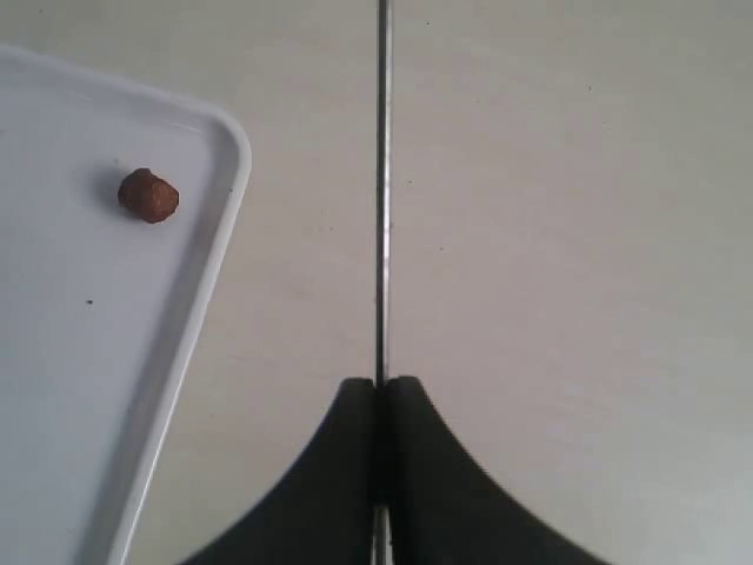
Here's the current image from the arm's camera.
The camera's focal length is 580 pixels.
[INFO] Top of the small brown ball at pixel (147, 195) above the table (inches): 1
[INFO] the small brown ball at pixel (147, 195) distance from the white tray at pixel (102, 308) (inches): 2
